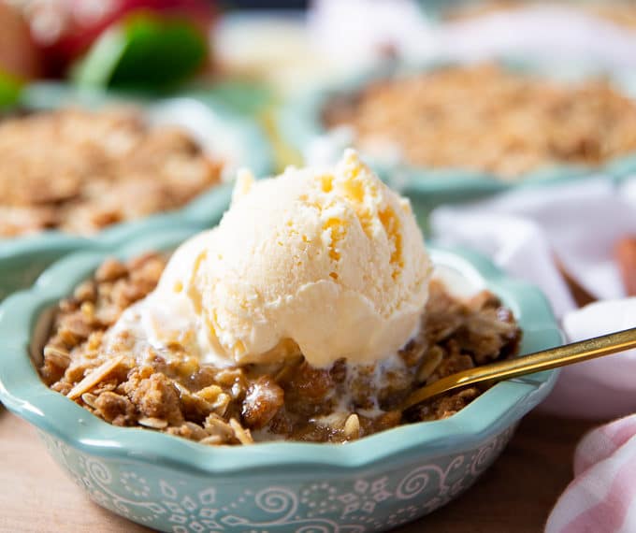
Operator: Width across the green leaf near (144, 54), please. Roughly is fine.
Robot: about 0.03 m
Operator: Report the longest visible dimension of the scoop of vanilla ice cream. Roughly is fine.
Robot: about 0.07 m
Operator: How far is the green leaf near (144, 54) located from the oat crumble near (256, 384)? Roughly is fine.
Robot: about 0.29 m
